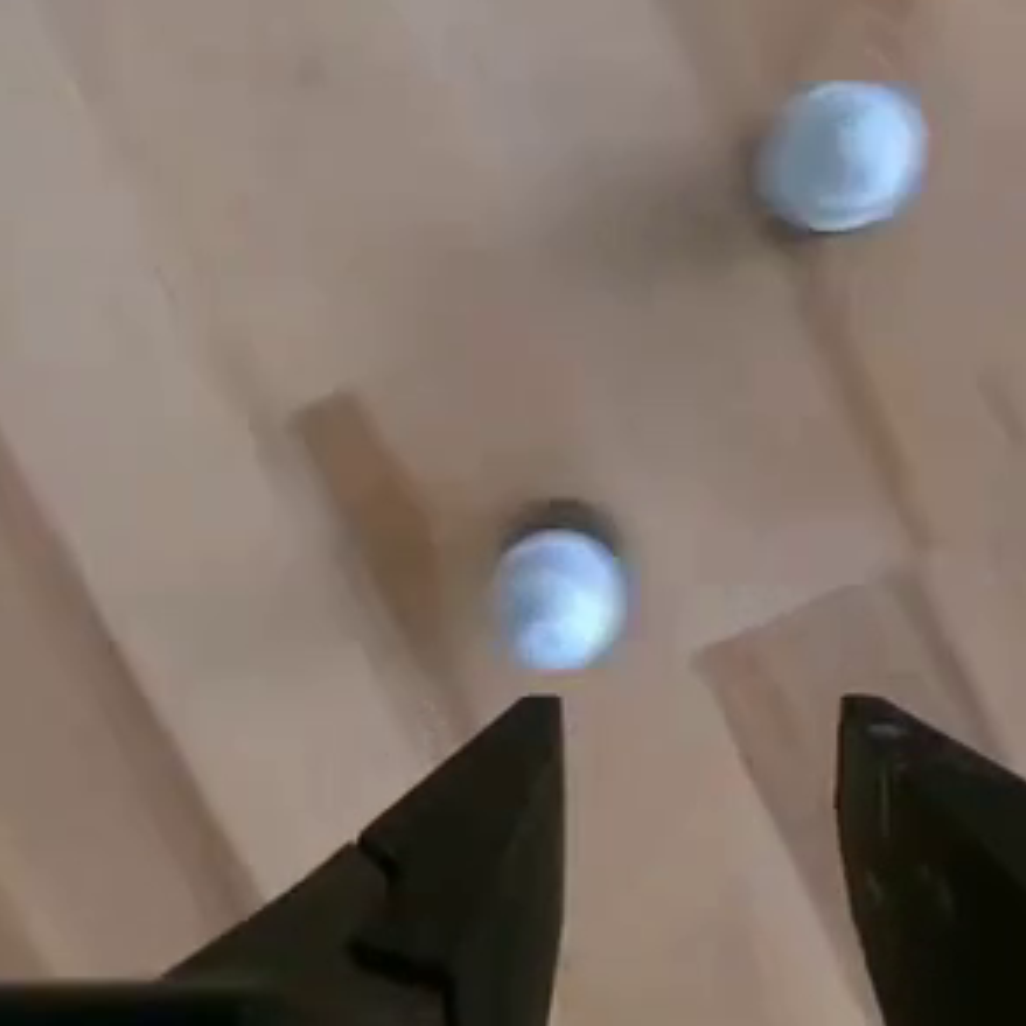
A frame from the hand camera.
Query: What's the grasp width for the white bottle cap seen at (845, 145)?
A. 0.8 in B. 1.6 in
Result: A. 0.8 in
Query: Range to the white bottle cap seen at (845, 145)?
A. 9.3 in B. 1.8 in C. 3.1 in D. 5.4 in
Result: D. 5.4 in
